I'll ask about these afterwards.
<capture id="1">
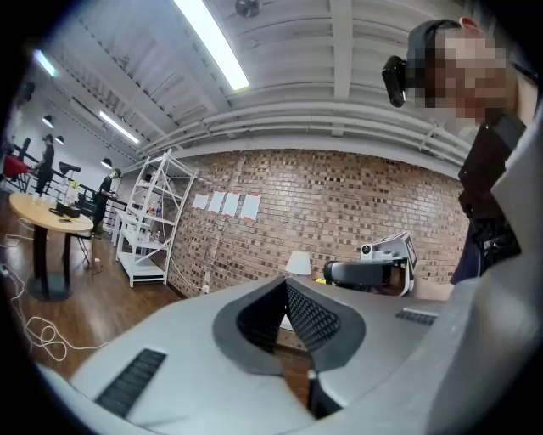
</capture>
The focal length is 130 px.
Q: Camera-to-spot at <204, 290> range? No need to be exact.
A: about 4ft
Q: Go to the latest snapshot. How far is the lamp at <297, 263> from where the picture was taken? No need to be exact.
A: about 3ft
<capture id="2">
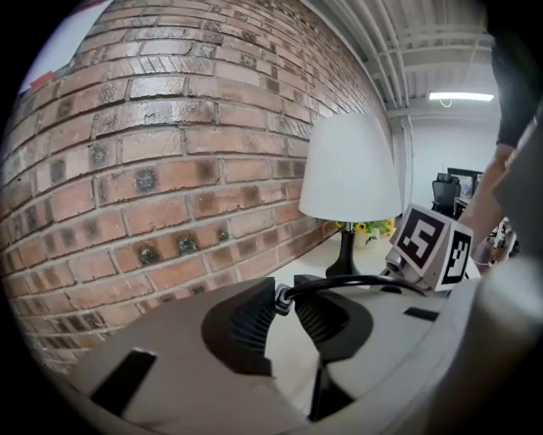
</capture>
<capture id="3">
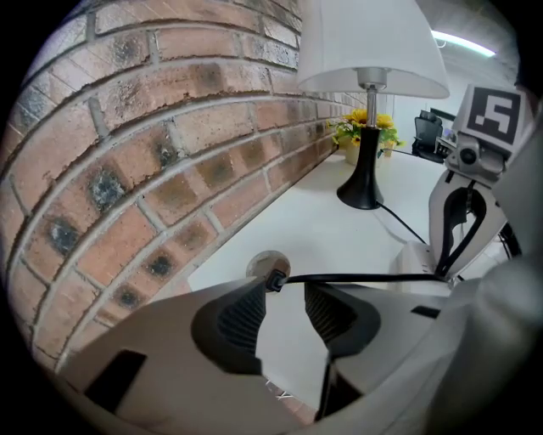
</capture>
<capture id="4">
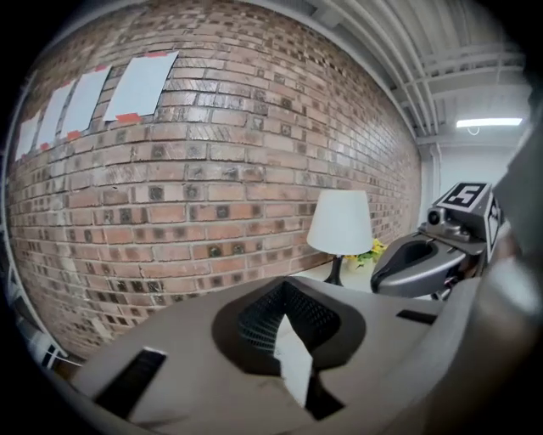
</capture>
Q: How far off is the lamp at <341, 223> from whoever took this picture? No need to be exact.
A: about 1ft
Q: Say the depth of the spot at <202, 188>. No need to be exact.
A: about 1ft
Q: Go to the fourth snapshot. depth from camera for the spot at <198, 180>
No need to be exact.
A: about 1ft
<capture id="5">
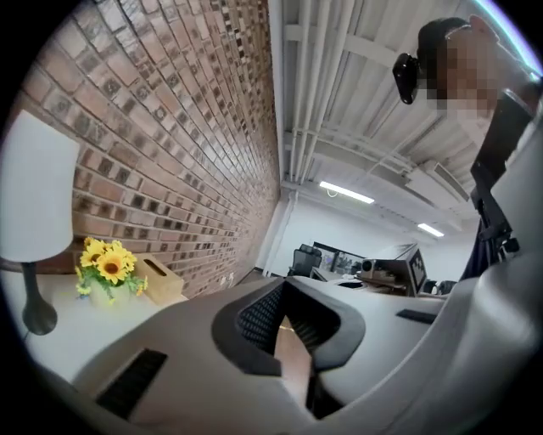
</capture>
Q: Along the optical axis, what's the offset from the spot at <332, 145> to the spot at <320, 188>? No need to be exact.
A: about 4ft
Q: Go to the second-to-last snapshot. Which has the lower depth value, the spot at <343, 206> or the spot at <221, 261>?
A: the spot at <343, 206>
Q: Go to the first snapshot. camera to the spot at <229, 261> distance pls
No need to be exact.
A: about 4ft
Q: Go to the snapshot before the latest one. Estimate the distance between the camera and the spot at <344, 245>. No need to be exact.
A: about 1ft
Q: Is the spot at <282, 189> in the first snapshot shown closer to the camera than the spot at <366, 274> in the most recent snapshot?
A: no
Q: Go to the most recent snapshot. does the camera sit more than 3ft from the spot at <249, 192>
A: yes
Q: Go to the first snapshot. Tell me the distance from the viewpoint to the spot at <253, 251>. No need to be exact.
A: about 4ft
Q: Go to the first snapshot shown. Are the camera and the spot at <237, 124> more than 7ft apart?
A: no
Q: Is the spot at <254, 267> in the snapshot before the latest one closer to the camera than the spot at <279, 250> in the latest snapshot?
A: yes
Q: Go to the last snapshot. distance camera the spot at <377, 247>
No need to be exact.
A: about 11ft
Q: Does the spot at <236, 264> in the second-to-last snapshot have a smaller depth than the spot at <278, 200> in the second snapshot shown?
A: no
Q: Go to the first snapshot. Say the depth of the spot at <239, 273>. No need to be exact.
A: about 4ft
